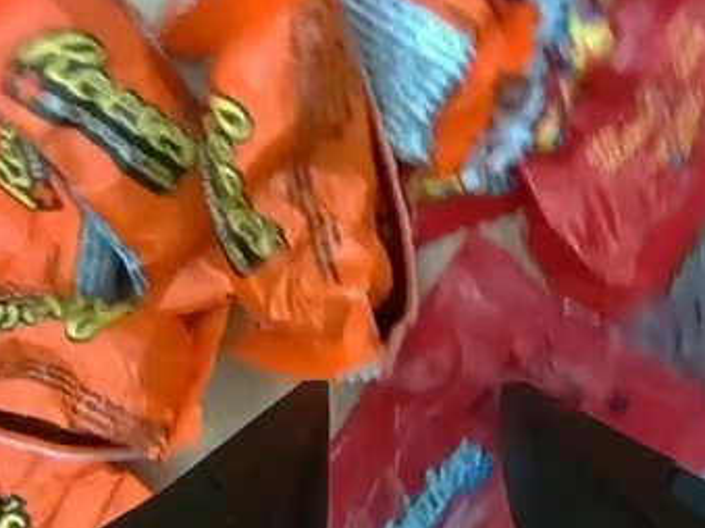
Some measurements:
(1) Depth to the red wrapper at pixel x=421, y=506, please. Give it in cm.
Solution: Approximately 13.0 centimetres.
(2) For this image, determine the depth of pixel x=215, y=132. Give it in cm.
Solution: Approximately 11.7 centimetres.
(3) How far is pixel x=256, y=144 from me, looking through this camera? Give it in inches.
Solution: 4.5 inches, roughly.
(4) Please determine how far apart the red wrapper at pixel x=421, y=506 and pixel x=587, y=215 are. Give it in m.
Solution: The distance is about 0.064 metres.
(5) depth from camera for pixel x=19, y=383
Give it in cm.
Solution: 12.2 centimetres or so.
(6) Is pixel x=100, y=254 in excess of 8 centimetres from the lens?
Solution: yep
